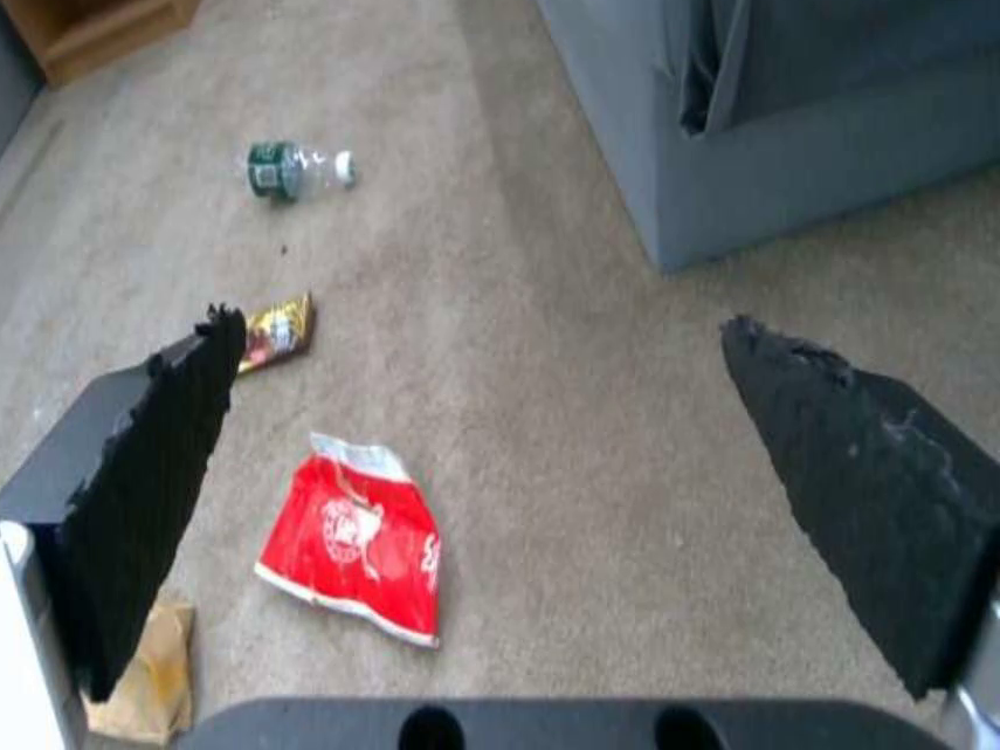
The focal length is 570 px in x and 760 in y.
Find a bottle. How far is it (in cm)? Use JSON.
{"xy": [284, 169], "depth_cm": 79.2}
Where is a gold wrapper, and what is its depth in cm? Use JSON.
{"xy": [281, 330], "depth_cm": 66.1}
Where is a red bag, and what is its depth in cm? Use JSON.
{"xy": [354, 546], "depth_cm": 44.1}
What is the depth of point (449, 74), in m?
0.90
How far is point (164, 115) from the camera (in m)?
1.19
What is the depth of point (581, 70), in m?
0.66
